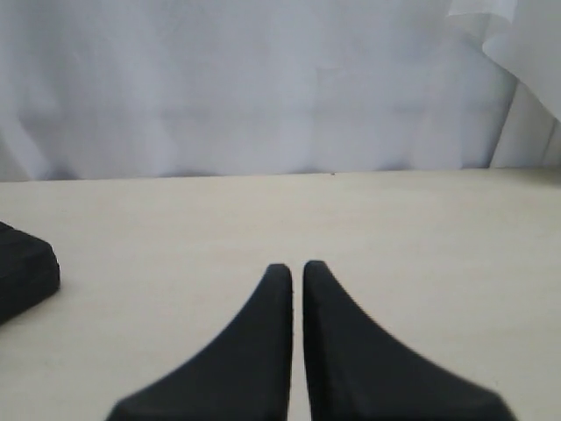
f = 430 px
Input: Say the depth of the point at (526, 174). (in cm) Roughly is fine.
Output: 75 cm
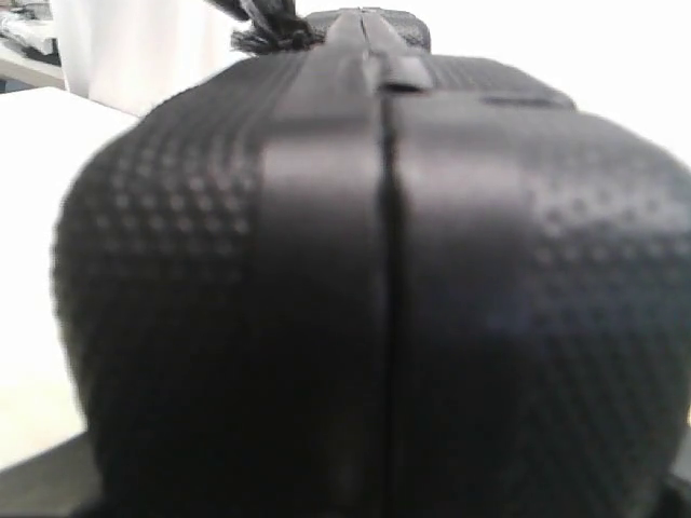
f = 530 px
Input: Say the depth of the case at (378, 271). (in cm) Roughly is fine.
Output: 5 cm
